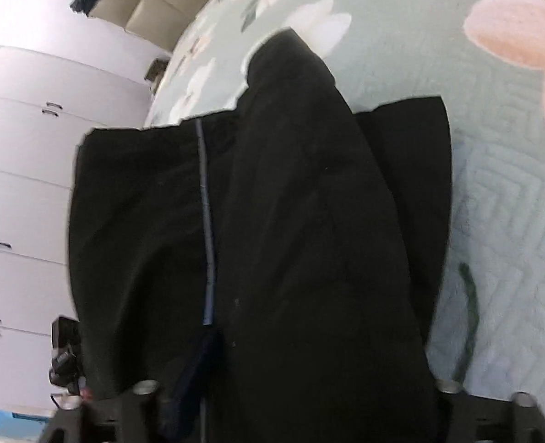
The camera's distance to pixel x=202, y=68 comes out to 56 cm.
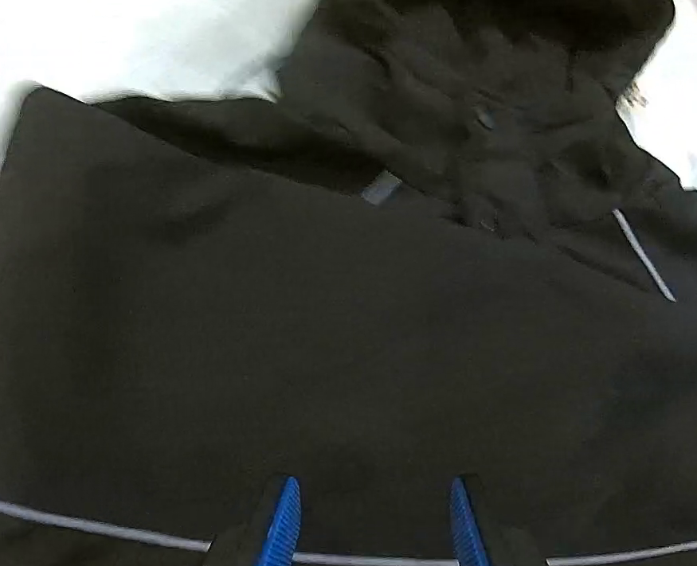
The camera's distance to pixel x=592, y=17 comes out to 29 cm.
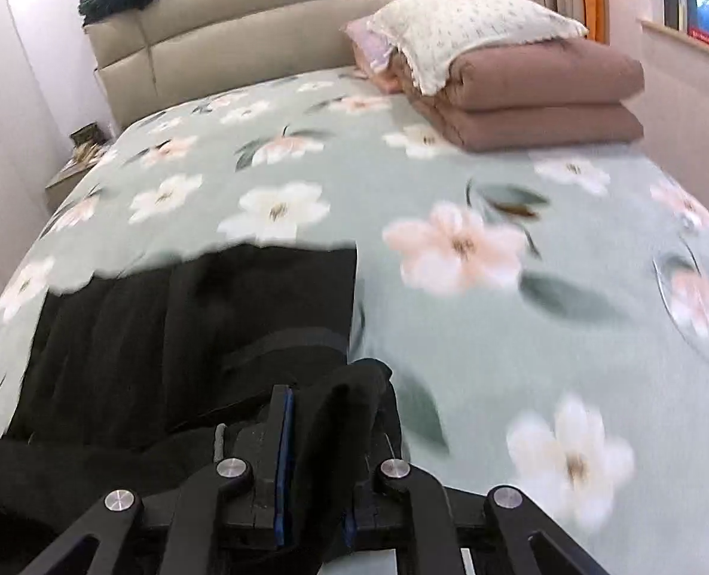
The camera's distance to pixel x=3, y=328 comes out to 49 cm.
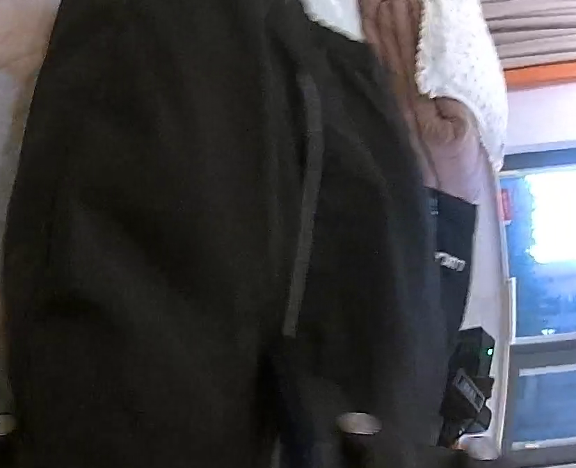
The camera's distance to pixel x=503, y=326 comes out to 181 cm.
